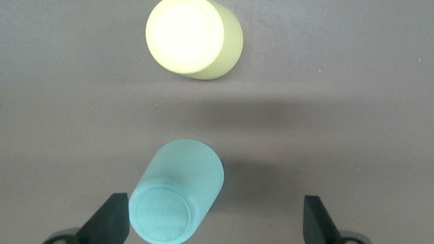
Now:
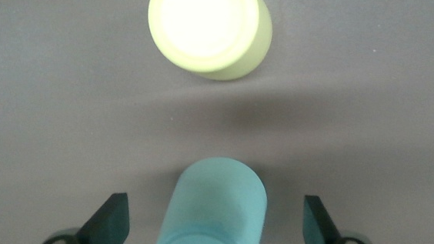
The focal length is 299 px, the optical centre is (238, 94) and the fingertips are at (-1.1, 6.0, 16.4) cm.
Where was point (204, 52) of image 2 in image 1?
[182, 60]
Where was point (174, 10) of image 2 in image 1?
[164, 28]
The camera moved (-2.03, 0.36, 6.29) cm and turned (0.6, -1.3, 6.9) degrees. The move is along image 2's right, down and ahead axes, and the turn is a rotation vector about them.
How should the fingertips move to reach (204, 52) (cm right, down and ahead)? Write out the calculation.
Match in image 1: (182, 60)
Lens distortion: small
Corrected for the turn = (182, 60) rotated by (-0.6, 1.3, -6.9) degrees = (186, 70)
Shift in x = 186 − 204 = -18 px
Pixels from centre = 186 − 238 = -52 px
Depth = (focal length × move right − pixels from centre × move ahead) ÷ shift = (299 × (-2.03) − (-52) × 6.29) ÷ (-18) = (-606.97 − (-327.08)) ÷ (-18) = -279.89 ÷ (-18) = 15.5 cm
Right of the camera = (x − centre x) × depth ÷ focal length = (204 − 238) × 15.5 ÷ 299 = -1.8 cm
Down from the camera = (y − centre y) × depth ÷ focal length = (52 − 94) × 15.5 ÷ 299 = -2.2 cm
Offset = (right, down, depth) − fingertips = (-1.8, -2.2, 15.5) − (-1.1, 6.0, 16.4) = (-0.7, -8.2, -0.9) cm
Would the fingertips close on that exact spot? no
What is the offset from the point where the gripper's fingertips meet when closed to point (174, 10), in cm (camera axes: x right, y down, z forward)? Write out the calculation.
Match in image 1: (164, 28)
Lens distortion: small
Corrected for the turn = (164, 28) rotated by (-0.6, 1.3, -6.9) degrees = (164, 41)
Shift in y = 41 − 10 = 31 px
Pixels from centre = 41 − 94 = -53 px
Depth = (focal length × move down − pixels from centre × move ahead) ÷ shift = (299 × 0.36 − (-53) × 6.29) ÷ 31 = (107.64 − (-333.37)) ÷ 31 = 441.01 ÷ 31 = 14.2 cm
Right of the camera = (x − centre x) × depth ÷ focal length = (174 − 238) × 14.2 ÷ 299 = -3.0 cm
Down from the camera = (y − centre y) × depth ÷ focal length = (10 − 94) × 14.2 ÷ 299 = -4.0 cm
Offset = (right, down, depth) − fingertips = (-3.0, -4.0, 14.2) − (-1.1, 6.0, 16.4) = (-1.9, -10.0, -2.2) cm
Would the fingertips close on that exact spot? no
